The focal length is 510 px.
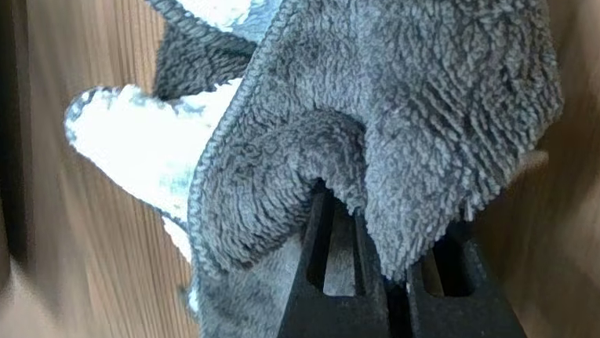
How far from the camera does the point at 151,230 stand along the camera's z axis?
9.74 inches

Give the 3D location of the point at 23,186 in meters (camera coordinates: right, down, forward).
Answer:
(-0.175, 0.011, 0.335)

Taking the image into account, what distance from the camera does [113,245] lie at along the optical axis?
0.279 meters

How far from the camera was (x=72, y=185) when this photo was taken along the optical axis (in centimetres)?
28.3

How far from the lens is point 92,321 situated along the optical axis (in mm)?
349

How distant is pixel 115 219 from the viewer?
0.266 m

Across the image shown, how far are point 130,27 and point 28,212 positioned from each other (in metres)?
0.205

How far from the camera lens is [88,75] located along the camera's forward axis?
230 mm

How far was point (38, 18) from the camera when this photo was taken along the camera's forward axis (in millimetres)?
240

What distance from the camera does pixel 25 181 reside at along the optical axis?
0.329 m

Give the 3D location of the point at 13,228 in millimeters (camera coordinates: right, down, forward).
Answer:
(-203, 42, 376)

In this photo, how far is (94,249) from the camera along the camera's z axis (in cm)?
29.7

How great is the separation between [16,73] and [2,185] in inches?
4.38

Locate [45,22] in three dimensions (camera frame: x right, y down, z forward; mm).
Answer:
(-116, -67, 237)
